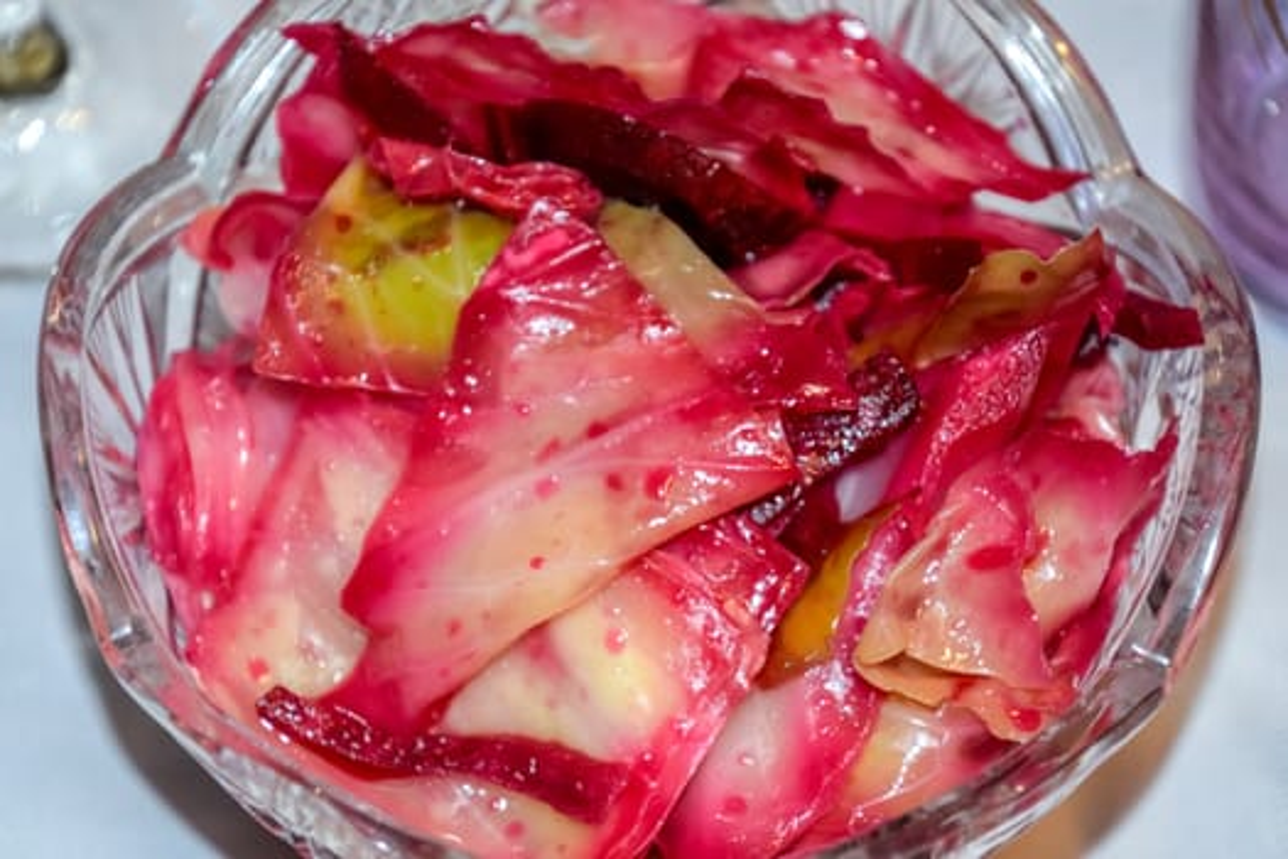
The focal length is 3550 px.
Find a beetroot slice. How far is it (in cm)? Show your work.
Position in the image: (656, 175)
Endpoints: (509, 111), (793, 236)
Size in the image = sqrt((793 - 509)**2 + (236 - 111)**2) = 310 px
True size ~ 4.2 cm
Depth = focal length * true size / size in the image = 3550 * 4.2 / 310 = 48.1 cm
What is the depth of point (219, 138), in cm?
51.1
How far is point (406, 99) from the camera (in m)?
0.487
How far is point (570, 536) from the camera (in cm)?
44.9
